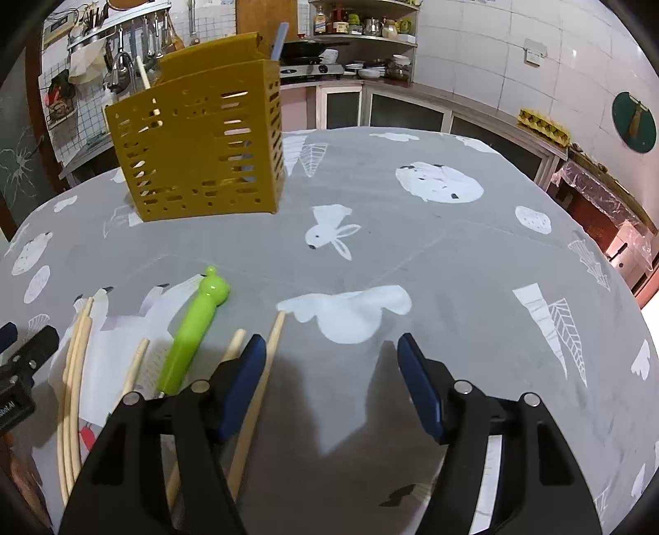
Can you tell how far pixel 178,274 is from the camera?
A. 10 cm
B. 4 cm
C. 6 cm
D. 16 cm
Answer: D
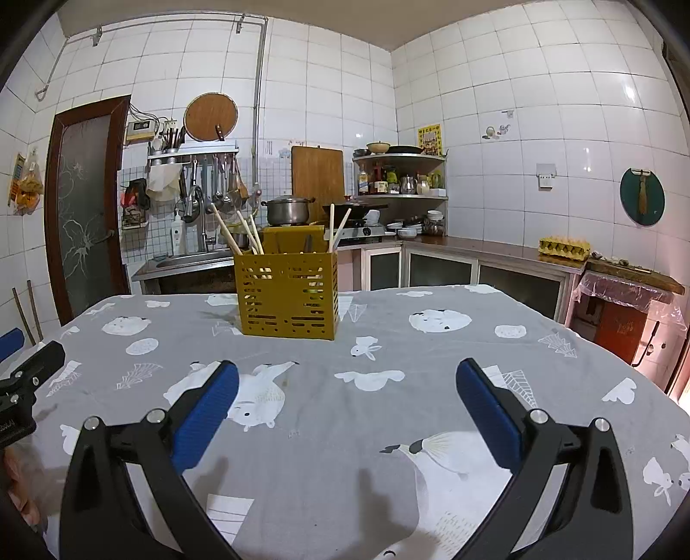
Can you tell how far pixel 520,238 is from the camera?
A. 150 cm
B. 83 cm
Answer: A
